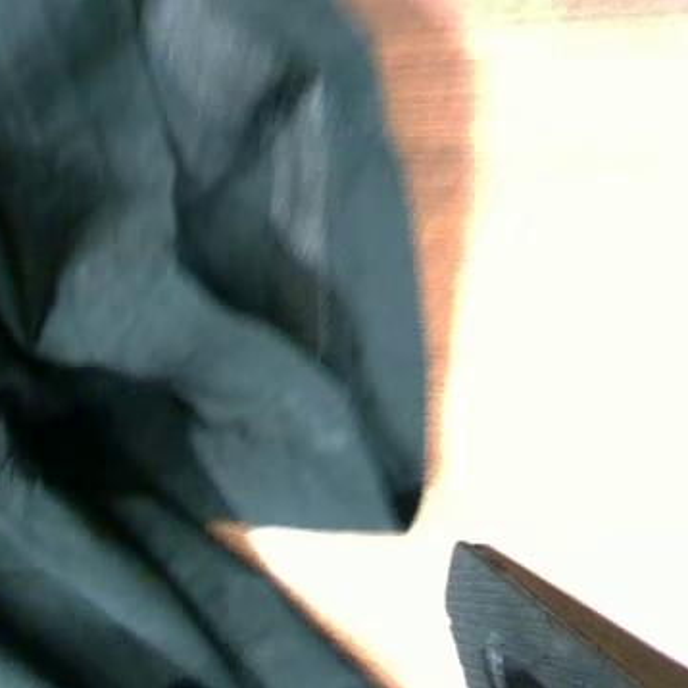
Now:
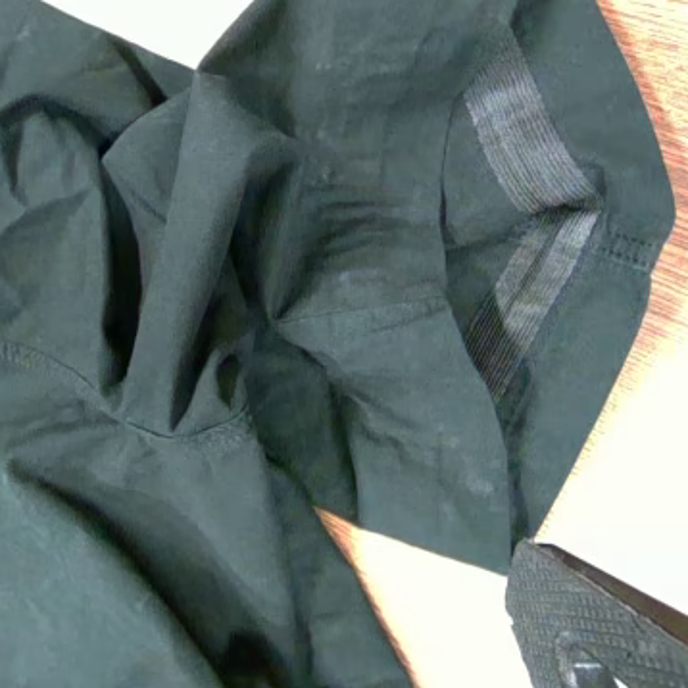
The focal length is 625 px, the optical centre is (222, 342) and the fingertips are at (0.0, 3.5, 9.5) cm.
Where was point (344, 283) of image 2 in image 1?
[84, 278]
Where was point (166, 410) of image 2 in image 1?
out of view
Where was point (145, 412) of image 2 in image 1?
out of view
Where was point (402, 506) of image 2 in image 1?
[263, 491]
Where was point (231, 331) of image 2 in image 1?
out of view
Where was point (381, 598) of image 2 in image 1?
[308, 598]
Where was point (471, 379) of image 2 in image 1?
[240, 329]
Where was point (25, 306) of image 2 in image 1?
out of view
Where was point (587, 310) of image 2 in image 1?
[356, 196]
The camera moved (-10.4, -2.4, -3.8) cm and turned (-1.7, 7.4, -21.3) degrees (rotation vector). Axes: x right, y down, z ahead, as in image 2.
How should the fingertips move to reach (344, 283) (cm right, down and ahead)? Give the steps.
Same point in image 1: (84, 278)
Lens distortion: small
Corrected for the turn = (84, 278) rotated by (1.7, -7.4, 21.3) degrees = (35, 194)
Shift in x = 35 − 344 = -309 px
Pixels from centre = 35 − 222 = -187 px
Depth = (focal length × move right − pixels from centre × move ahead) ÷ shift = (625 × (-10.4) − (-187) × (-3.8)) ÷ (-309) = (-6500 − 710.6) ÷ (-309) = -7210.6 ÷ (-309) = 23.3 cm
Right of the camera = (x − centre x) × depth ÷ focal length = (344 − 222) × 23.3 ÷ 625 = 4.5 cm
Down from the camera = (y − centre y) × depth ÷ focal length = (283 − 342) × 23.3 ÷ 625 = -2.2 cm
From the fingertips = (right, down, depth) − fingertips = (4.5, -2.2, 23.3) − (0.0, 3.5, 9.5) = (4.5, -5.7, 13.8) cm
Would the fingertips close on that exact spot? no
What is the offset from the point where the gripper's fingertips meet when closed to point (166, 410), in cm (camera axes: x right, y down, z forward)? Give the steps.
Same point in image 1: out of view, so can't triangulate
Estimated depth ≈ 22.3 cm
Right of the camera = (x − centre x) × depth ÷ focal length = (166 − 222) × 22.3 ÷ 625 = -2.0 cm
Down from the camera = (y − centre y) × depth ÷ focal length = (410 − 342) × 22.3 ÷ 625 = 2.4 cm
From the fingertips = (right, down, depth) − fingertips = (-2.0, 2.4, 22.3) − (0.0, 3.5, 9.5) = (-2.0, -1.1, 12.8) cm
Would the fingertips close on that exact spot? no
